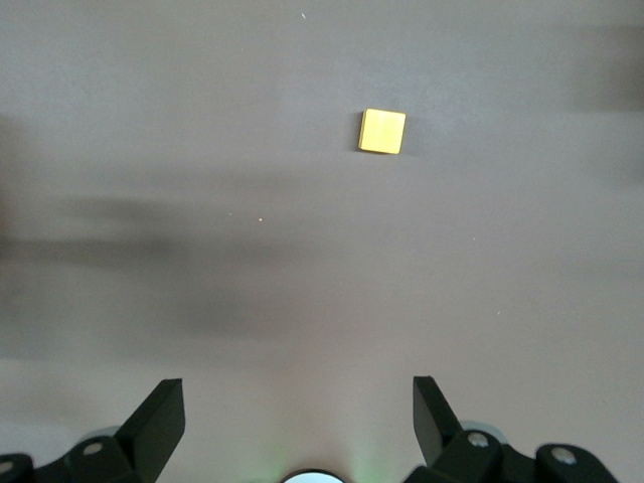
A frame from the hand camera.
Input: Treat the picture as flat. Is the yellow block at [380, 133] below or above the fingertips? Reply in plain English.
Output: The yellow block at [380, 133] appears above the fingertips in the picture.
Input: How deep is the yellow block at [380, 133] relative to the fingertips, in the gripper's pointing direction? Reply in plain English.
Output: In the pointing direction, the distance still to close between the jaws and the yellow block at [380, 133] is 34 centimetres.
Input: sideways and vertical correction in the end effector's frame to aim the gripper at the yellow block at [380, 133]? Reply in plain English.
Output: The sideways and vertical offset from the gripper's axis to the yellow block at [380, 133] is 8 centimetres right and 16 centimetres up.
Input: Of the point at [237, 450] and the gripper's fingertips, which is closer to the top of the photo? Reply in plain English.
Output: The gripper's fingertips are closer to the top edge than the point at [237, 450].
